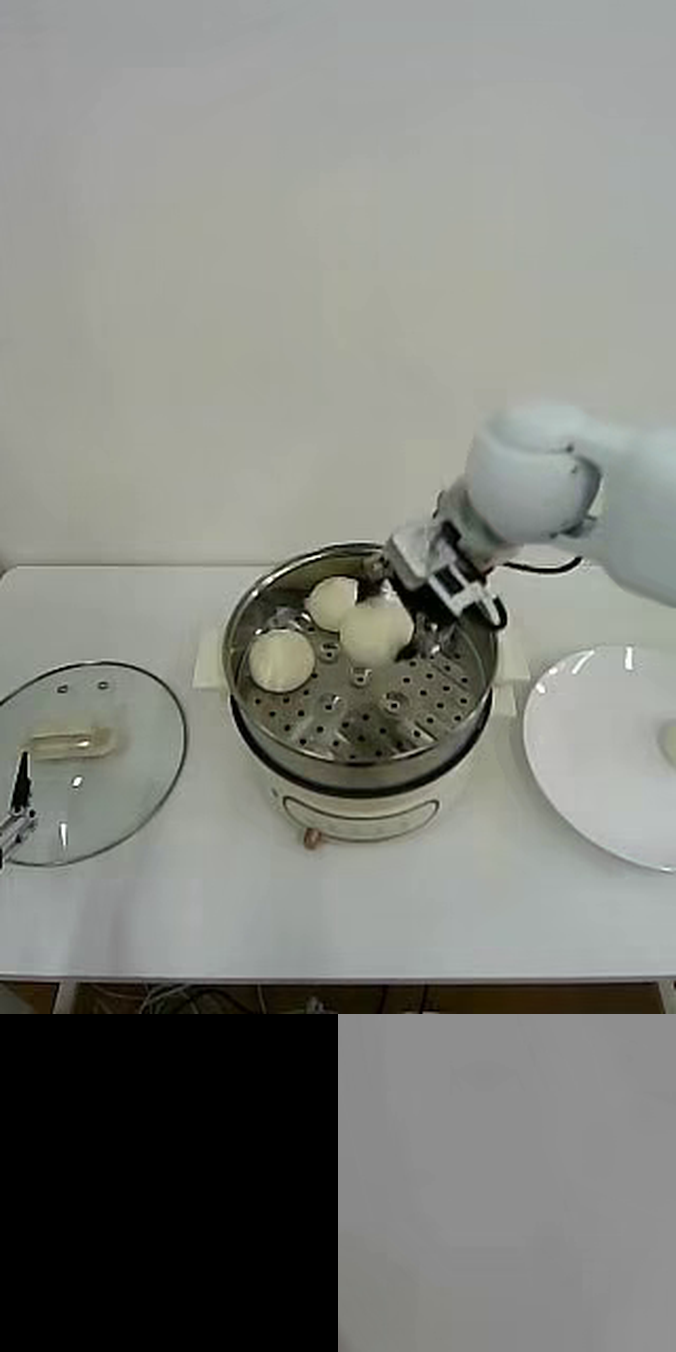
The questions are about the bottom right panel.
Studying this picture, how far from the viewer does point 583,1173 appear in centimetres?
65.9

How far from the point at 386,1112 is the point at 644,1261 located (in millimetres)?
295

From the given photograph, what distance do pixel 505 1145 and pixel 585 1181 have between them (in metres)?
0.09

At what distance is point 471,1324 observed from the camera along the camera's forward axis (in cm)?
69.3

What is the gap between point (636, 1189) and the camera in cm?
65.9

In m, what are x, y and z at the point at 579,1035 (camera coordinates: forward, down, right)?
(0.638, -0.137, 0.066)

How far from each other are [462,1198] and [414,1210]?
0.170 feet

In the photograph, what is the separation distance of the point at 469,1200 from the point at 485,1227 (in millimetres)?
31

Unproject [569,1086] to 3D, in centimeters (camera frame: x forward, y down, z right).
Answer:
(64.6, -9.1, 5.7)

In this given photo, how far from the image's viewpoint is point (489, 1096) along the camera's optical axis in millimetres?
653

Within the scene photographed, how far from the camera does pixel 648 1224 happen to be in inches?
26.11

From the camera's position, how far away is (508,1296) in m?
0.69

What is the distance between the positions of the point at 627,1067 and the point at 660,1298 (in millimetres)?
227

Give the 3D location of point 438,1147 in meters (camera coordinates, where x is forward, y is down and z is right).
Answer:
(0.664, -0.035, -0.069)

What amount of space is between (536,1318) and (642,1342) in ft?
0.36

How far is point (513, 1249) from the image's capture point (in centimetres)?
67.7

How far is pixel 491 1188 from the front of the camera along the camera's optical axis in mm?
667

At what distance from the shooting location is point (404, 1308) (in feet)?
2.28
